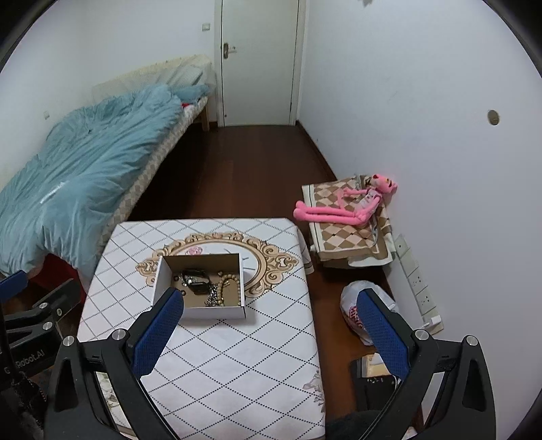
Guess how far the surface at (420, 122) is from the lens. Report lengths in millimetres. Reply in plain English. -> In camera coordinates, the surface at (420, 122) has a depth of 544 mm.
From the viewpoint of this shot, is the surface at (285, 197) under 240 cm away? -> Yes
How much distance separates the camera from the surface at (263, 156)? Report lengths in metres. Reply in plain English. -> Along the camera's viewing axis, the surface at (263, 156) is 1.749 m out.
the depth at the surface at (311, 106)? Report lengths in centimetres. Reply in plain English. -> The surface at (311, 106) sits 174.7 cm from the camera.
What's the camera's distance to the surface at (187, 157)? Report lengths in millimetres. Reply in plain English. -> The surface at (187, 157) appears at a camera distance of 1719 mm.
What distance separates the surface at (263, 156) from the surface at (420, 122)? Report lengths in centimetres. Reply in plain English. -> As the crow flies, the surface at (263, 156) to the surface at (420, 122) is 137.2 cm.
